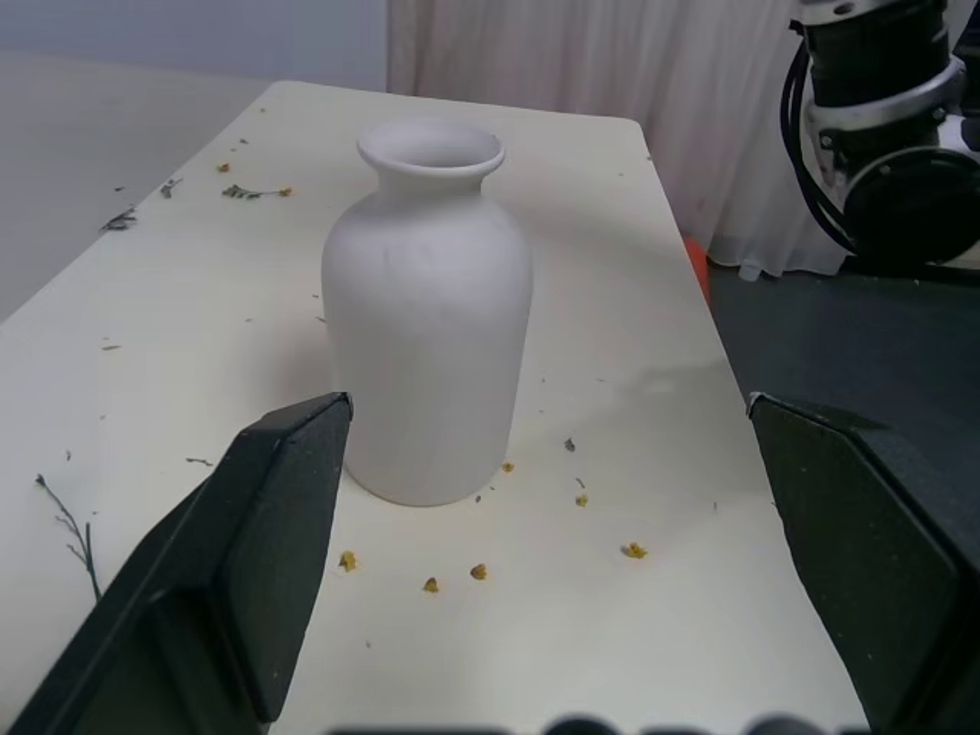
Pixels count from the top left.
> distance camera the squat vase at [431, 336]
I'd estimate 0.192 m.
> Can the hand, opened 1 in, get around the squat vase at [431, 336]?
no
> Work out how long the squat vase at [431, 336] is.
around 0.143 m
